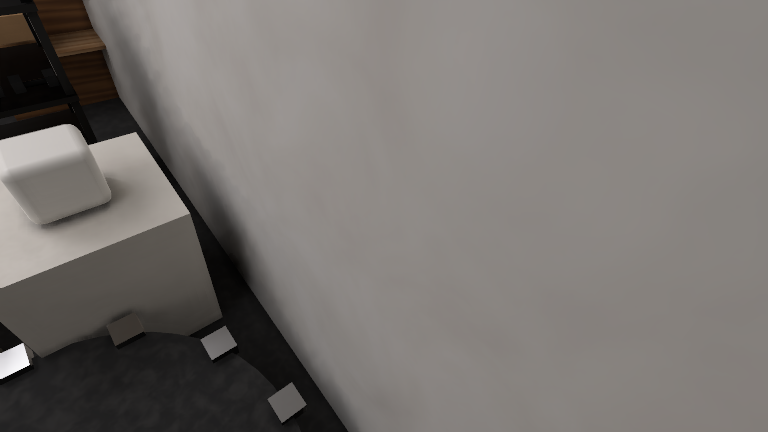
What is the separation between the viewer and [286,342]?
5.983 ft

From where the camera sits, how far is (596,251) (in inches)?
16.85

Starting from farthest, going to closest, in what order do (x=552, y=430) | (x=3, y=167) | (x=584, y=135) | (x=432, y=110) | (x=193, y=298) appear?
(x=193, y=298), (x=3, y=167), (x=552, y=430), (x=432, y=110), (x=584, y=135)

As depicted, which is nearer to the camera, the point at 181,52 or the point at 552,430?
the point at 552,430

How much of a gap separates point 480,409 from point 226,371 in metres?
0.970

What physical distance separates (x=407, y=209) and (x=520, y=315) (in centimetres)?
23.4

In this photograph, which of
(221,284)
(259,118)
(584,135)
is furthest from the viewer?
(221,284)

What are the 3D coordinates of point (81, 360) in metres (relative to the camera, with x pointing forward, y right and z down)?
(1.349, -0.994, 0.475)

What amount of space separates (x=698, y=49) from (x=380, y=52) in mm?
368

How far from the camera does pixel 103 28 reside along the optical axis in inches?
86.75

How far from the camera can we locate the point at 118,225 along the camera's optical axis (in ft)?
4.201

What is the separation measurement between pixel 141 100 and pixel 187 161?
1.992ft

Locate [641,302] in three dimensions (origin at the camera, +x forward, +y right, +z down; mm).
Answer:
(412, 258, 87)

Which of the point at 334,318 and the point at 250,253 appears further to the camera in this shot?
the point at 250,253

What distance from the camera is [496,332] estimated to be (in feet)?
2.023

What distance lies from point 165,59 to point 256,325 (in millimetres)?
1142

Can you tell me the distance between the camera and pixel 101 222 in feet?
4.198

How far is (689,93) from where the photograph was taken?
0.311 metres

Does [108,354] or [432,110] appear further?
[108,354]

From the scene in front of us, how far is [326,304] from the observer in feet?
3.888

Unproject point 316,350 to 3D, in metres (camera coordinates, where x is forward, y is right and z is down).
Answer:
(1.487, -0.244, 0.487)

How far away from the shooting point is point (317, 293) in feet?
3.963

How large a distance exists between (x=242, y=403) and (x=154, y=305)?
0.518 m
